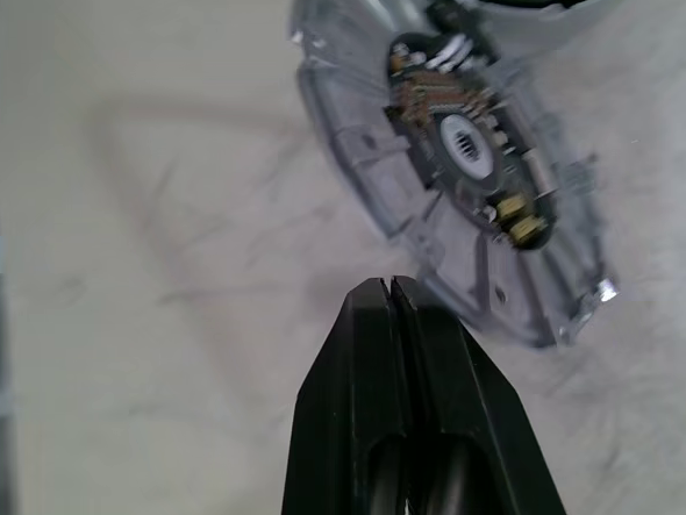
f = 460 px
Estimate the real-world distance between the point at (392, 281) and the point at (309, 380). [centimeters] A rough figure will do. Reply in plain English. The real-world distance between the point at (392, 281) and the point at (309, 380) is approximately 3 centimeters.
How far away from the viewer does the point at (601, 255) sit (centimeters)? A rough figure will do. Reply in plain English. The point at (601, 255) sits 15 centimeters from the camera.
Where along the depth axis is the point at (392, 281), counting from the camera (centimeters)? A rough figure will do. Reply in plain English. The z-distance from the camera to the point at (392, 281) is 9 centimeters.
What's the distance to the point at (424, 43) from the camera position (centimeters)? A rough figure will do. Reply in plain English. Relative to the camera, the point at (424, 43) sits at a depth of 14 centimeters.
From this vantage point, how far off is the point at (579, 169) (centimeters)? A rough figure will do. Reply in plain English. The point at (579, 169) has a depth from the camera of 16 centimeters.
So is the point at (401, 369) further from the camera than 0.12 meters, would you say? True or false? False.
